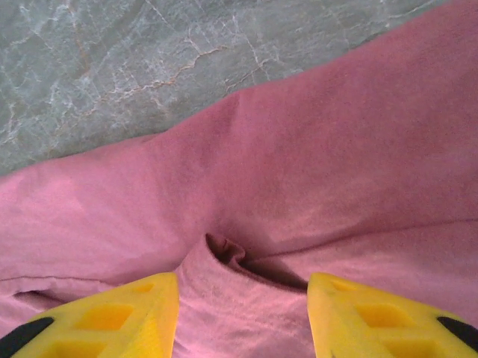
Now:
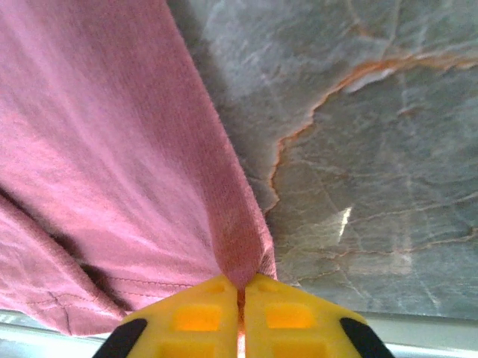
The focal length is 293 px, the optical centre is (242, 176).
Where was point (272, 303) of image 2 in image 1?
moved
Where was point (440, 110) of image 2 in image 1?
out of view
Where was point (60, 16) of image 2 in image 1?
out of view
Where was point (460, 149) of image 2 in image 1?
out of view
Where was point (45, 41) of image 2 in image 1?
out of view
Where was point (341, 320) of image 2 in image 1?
on the gripper
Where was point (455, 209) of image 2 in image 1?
out of view
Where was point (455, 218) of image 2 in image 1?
out of view
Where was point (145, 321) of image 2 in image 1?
on the gripper
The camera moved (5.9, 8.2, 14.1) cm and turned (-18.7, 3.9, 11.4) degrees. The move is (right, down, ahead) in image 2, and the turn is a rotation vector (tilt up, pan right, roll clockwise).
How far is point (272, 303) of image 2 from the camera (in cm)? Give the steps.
Same point in image 1: it moved, so can't triangulate
Estimated depth ≈ 7.1 cm
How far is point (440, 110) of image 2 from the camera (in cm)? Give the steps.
Same point in image 1: out of view, so can't triangulate
Estimated depth ≈ 4.8 cm
